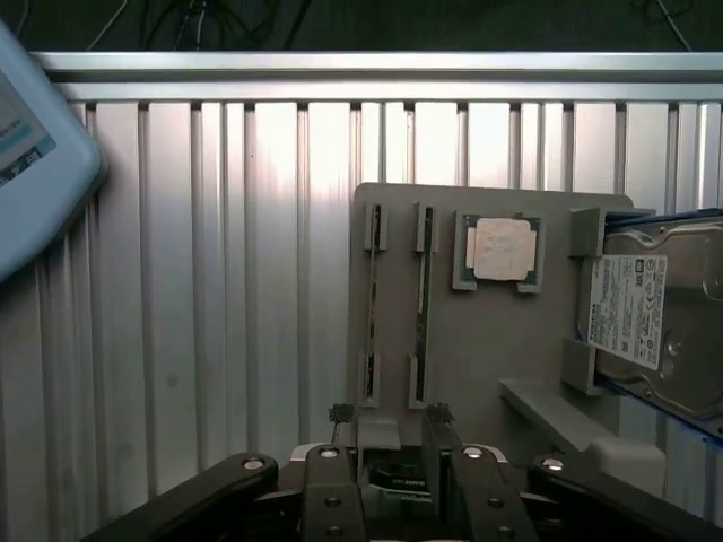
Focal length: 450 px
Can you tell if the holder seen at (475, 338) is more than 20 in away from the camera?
No
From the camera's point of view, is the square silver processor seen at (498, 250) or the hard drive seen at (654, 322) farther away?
I'd go with the square silver processor.
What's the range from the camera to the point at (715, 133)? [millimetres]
Depth: 332 mm.
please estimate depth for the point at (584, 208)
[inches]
Approximately 12.8 in.
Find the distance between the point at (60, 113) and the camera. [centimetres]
I'd say 29.9 cm.
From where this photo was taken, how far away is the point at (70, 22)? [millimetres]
Estimated at 1219 mm.
